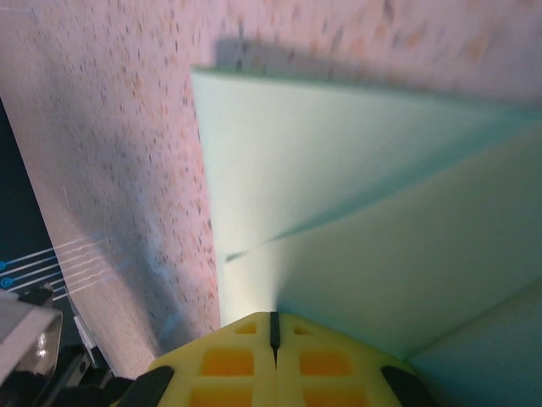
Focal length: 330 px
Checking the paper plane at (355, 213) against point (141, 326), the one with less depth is the paper plane at (355, 213).
